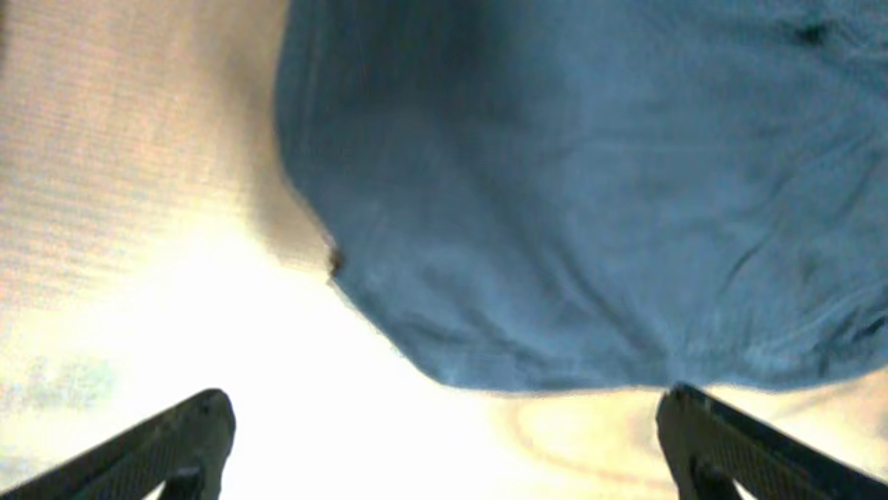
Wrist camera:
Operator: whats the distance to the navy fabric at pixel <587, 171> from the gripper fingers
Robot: around 19.3 centimetres
